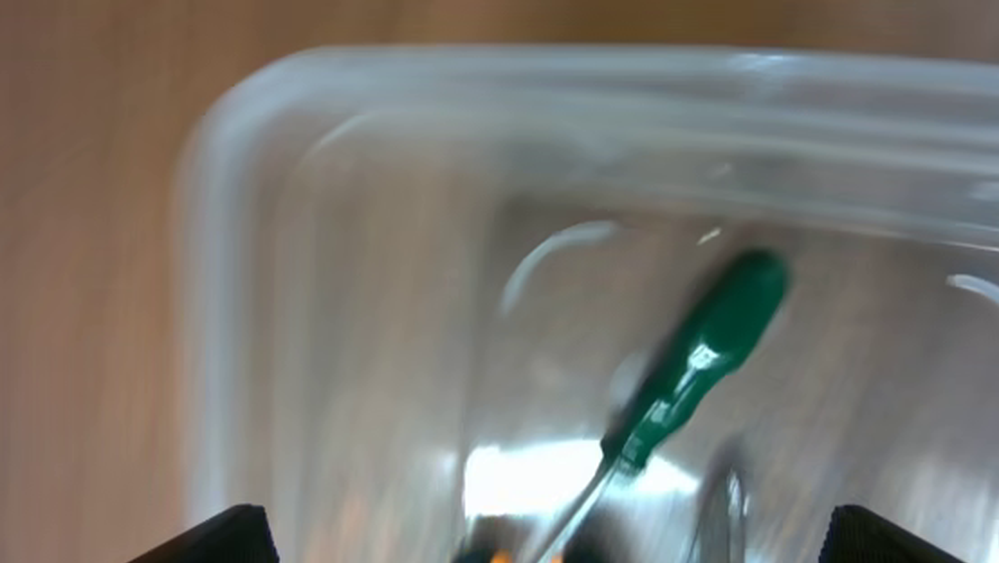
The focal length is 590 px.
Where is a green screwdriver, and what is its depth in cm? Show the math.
Location: (714, 341)
Edge pixels: (558, 548), (776, 258)
Span in the image = √((776 - 558)² + (548 - 258)²) = 363 px
Real span ≈ 11.0 cm
Depth = focal length · real span / span in the image = 590 · 11.0 / 363 = 17.9 cm
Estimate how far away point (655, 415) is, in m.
0.17
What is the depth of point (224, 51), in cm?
17.8
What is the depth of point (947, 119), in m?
0.14
